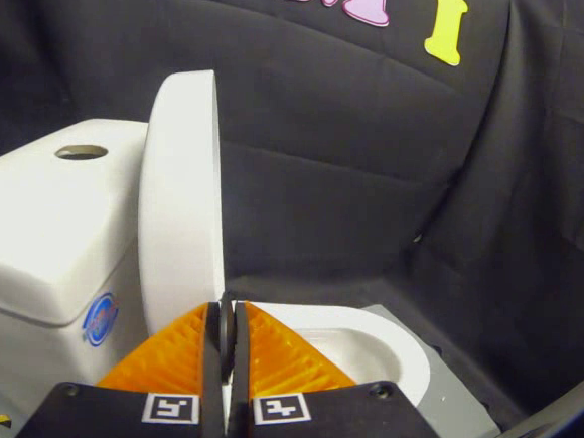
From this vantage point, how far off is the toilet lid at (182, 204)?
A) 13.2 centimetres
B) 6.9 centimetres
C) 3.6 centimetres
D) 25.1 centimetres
A
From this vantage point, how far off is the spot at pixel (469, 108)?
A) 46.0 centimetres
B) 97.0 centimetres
B
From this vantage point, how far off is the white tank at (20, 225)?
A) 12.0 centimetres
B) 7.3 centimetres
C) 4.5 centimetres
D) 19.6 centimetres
A
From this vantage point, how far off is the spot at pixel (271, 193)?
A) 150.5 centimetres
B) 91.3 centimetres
B
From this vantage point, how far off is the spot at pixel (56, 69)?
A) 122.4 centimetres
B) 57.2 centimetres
B
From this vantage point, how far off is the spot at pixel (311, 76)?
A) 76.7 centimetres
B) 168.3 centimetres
A
